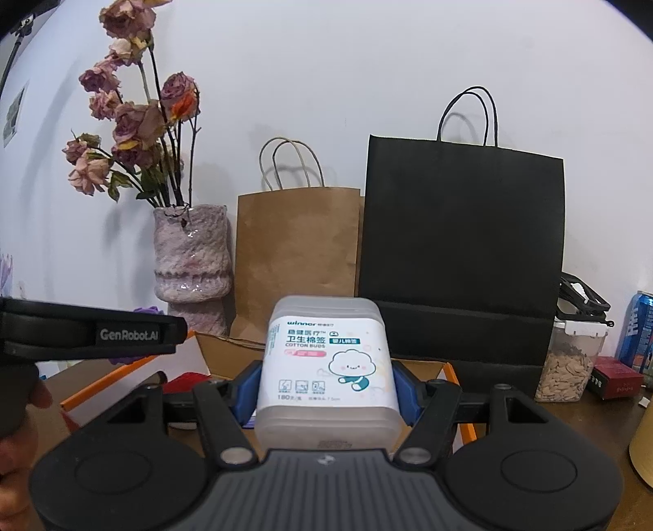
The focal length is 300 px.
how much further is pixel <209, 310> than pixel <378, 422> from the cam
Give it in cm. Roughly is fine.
approximately 35 cm

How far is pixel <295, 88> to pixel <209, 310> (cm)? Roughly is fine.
approximately 39 cm

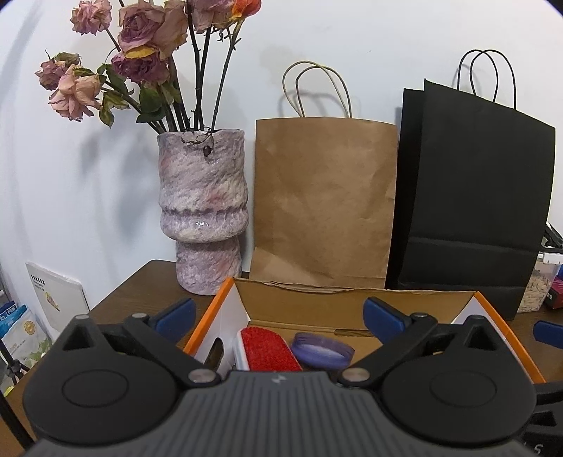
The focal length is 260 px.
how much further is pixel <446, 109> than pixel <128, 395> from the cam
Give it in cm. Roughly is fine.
approximately 20 cm

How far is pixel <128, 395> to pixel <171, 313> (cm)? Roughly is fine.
approximately 7 cm

